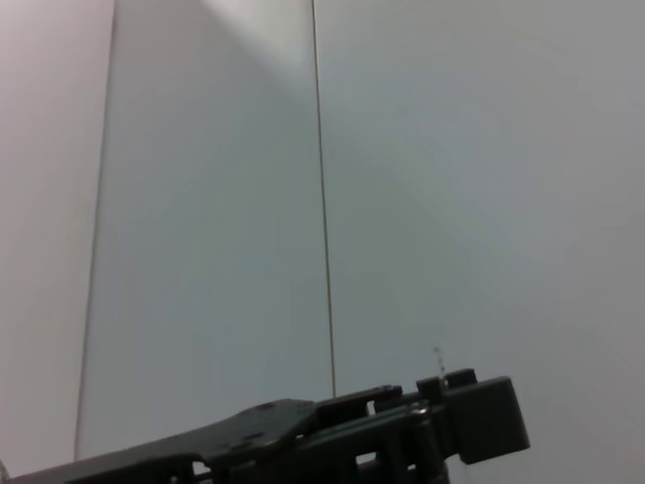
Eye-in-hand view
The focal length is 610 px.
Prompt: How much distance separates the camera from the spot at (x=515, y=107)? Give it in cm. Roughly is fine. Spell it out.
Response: Fifty-five centimetres

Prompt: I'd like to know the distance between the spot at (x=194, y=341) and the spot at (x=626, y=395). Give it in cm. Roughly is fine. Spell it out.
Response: Forty-four centimetres

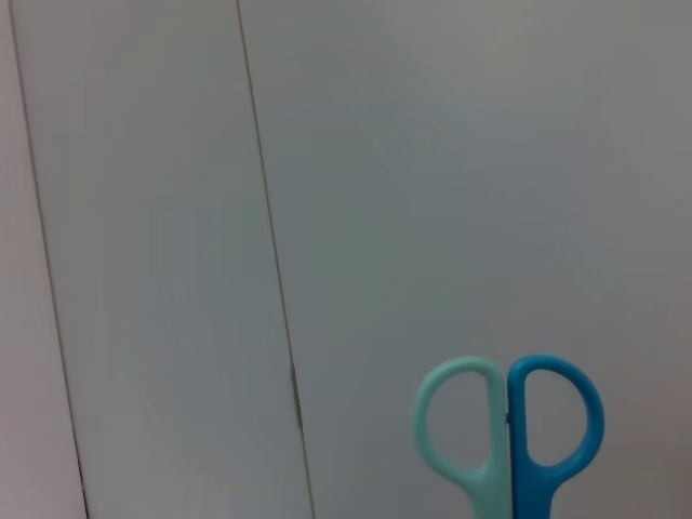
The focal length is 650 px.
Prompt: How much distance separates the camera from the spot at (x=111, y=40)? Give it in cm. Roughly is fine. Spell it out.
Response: Sixty centimetres

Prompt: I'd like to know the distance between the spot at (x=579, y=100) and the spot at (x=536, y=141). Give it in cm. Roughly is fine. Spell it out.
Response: Three centimetres

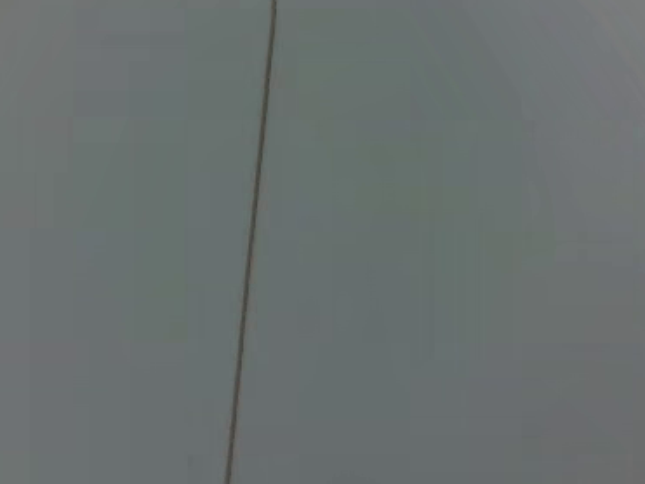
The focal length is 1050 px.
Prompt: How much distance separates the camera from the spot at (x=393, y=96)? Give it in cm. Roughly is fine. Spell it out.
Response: Forty-five centimetres

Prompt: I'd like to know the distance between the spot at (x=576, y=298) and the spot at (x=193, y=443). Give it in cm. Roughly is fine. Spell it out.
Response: Nineteen centimetres

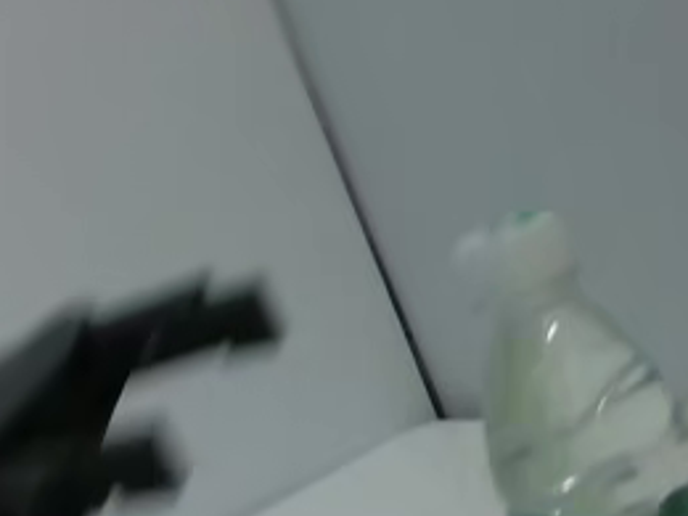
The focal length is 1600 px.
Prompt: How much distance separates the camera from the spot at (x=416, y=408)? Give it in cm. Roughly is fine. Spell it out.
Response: One hundred four centimetres

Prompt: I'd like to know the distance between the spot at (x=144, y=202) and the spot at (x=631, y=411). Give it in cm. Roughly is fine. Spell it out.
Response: Fifty-six centimetres

